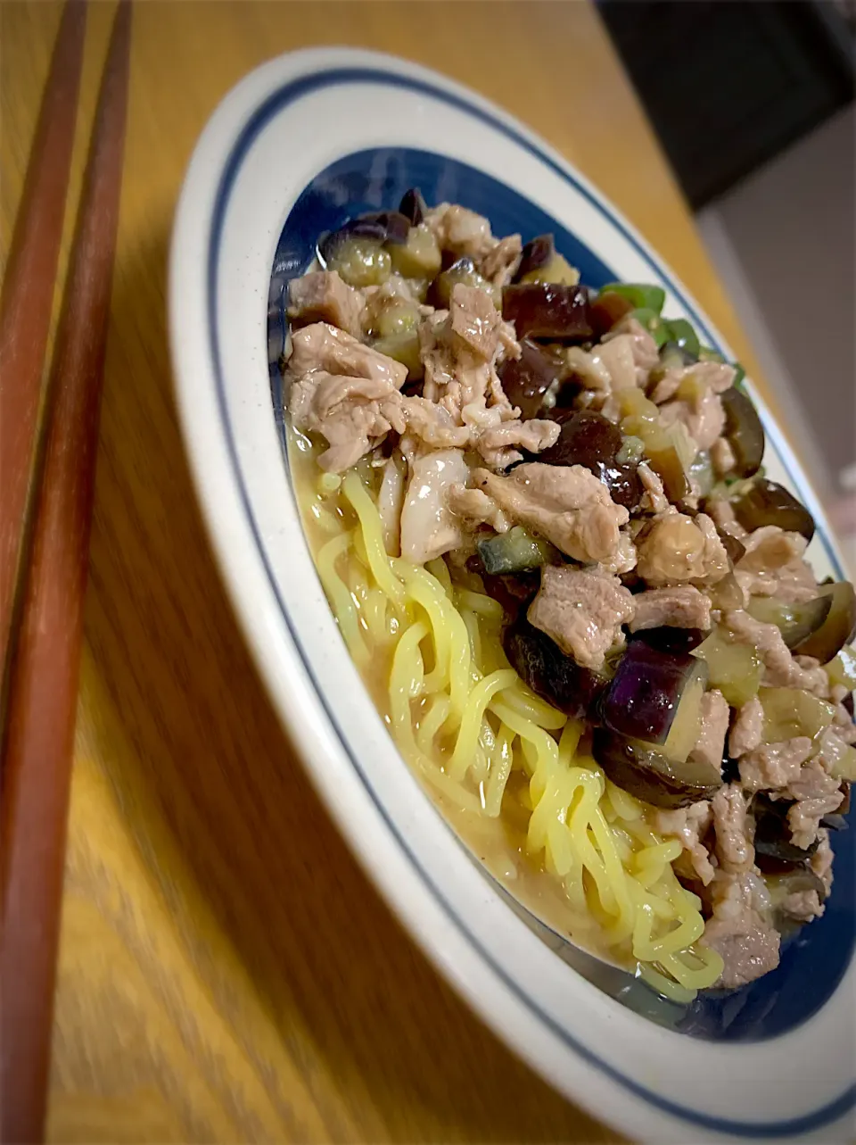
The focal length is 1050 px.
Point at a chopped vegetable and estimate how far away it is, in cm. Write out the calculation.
Location: (654, 772)
Edge pixels: (592, 749), (714, 793)
Size in pixels = sqrt((714 - 592)^2 + (793 - 749)^2) = 130 px
True size ≈ 2.9 cm
Depth = focal length * true size / size in pixels = 1050 * 2.9 / 130 = 23.4 cm
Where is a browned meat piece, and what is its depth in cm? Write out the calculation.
Location: (560, 508)
Edge pixels: (476, 469), (618, 536)
Size in pixels = sqrt((618 - 476)^2 + (536 - 469)^2) = 157 px
True size ≈ 3.4 cm
Depth = focal length * true size / size in pixels = 1050 * 3.4 / 157 = 22.7 cm
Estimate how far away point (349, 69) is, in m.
0.25
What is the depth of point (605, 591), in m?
0.23
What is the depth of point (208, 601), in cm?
21.6
